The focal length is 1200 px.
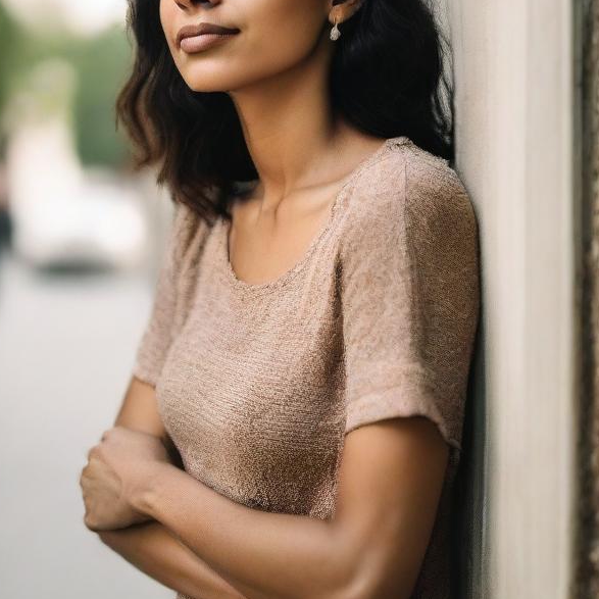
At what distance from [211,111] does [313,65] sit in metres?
0.34

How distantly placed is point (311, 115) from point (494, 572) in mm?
712

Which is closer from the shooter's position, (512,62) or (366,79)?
(512,62)

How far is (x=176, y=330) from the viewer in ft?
6.55

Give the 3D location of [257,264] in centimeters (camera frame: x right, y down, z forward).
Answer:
(-6, -5, 180)

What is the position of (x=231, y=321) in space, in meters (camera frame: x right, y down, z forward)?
(-0.10, 0.03, 1.72)

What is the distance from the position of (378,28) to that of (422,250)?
42cm

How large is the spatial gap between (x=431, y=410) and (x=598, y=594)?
0.91 ft

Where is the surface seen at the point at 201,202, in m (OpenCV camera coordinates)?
(-0.16, -0.16, 2.02)

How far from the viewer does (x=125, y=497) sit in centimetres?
180

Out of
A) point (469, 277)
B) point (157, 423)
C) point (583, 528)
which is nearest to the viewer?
point (583, 528)

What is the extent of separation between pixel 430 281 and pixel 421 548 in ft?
1.07

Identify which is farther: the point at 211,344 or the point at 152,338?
the point at 152,338

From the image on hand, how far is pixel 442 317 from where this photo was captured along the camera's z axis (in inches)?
60.0

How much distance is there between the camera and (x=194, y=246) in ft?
6.54

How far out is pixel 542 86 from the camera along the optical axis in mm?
1298

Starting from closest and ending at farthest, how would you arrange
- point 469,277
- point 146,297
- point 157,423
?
1. point 469,277
2. point 157,423
3. point 146,297

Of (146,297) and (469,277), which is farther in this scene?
(146,297)

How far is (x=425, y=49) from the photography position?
1778mm

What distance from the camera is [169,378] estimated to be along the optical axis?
1.81 m

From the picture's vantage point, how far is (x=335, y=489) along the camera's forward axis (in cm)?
159

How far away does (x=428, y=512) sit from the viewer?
1454 millimetres

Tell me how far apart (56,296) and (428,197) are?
1992cm
